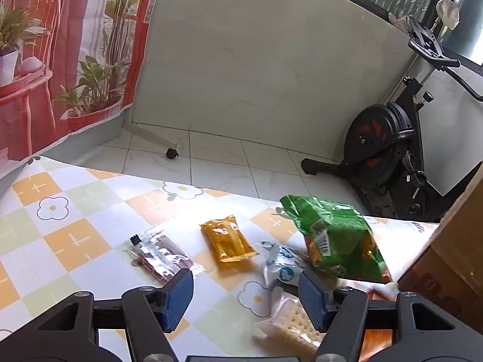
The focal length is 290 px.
> Numbering the items starting from the image's left edge, which gets number 1, the dark sweet packet seen at (162, 254) or the white-and-blue packet seen at (283, 266)?
The dark sweet packet
> Scanning upward from the bottom edge of the image, which of the cracker packet seen at (289, 327) or the dark sweet packet seen at (162, 254) do you hit last?
The dark sweet packet
> Going left to right through the image, is the dark sweet packet seen at (162, 254) the first of the dark sweet packet seen at (162, 254) and the cracker packet seen at (289, 327) you would count?
Yes
> In an upside-down mirrored copy of this picture, flipped only top to bottom, which half holds the green chip bag seen at (336, 243): right or left?
Right
